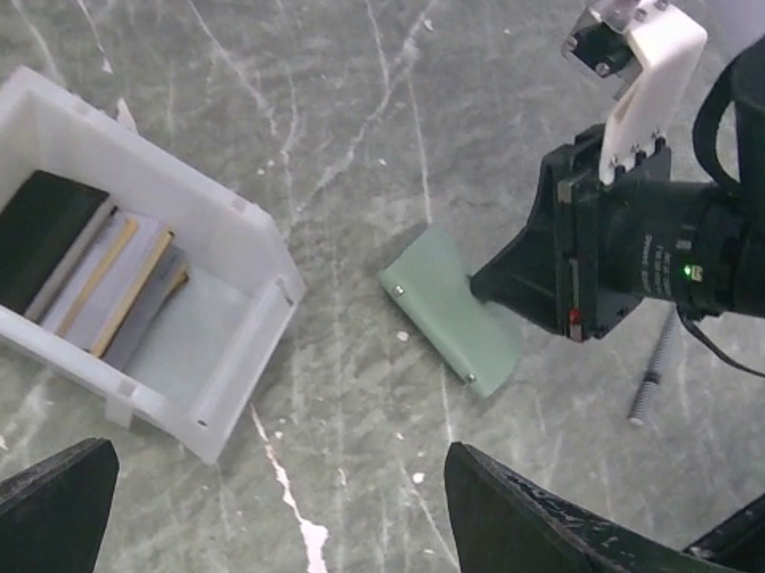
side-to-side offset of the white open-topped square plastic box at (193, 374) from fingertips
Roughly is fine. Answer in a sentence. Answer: Centering the tool tip on the white open-topped square plastic box at (193, 374) calls for a sideways translation of 7 centimeters to the left.
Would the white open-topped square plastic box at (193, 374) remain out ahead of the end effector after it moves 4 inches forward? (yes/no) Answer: yes
